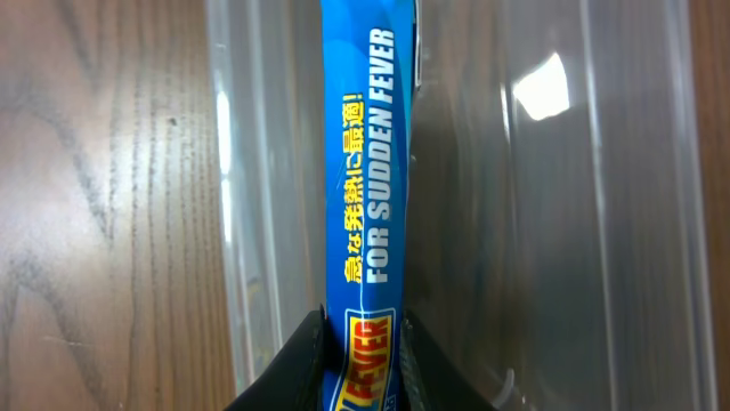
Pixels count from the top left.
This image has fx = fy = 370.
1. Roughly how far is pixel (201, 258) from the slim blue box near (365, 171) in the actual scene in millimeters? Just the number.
153
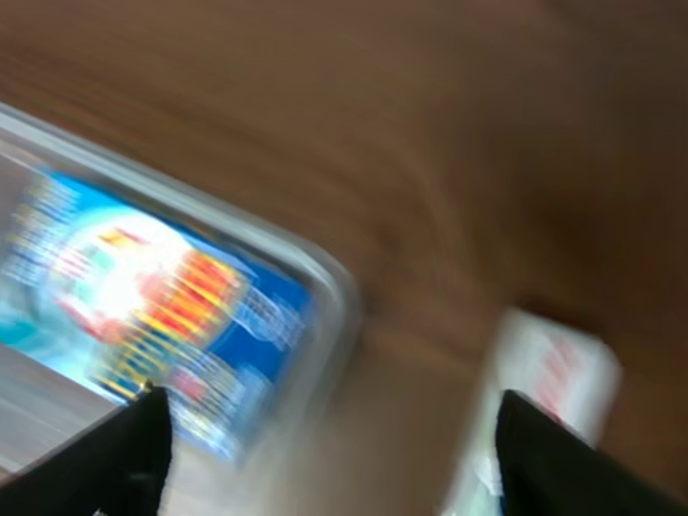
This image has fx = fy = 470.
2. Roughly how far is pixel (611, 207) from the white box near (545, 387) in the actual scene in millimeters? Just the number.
118
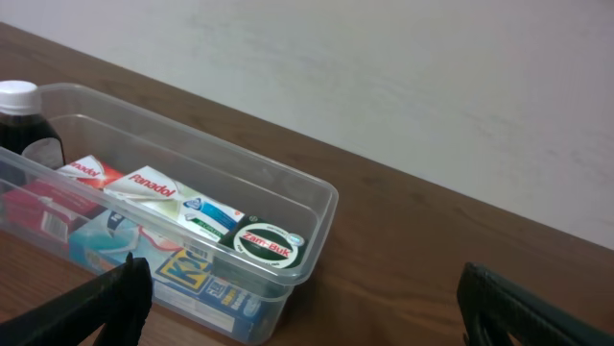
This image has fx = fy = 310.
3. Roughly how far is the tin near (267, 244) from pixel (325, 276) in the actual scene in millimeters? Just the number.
96
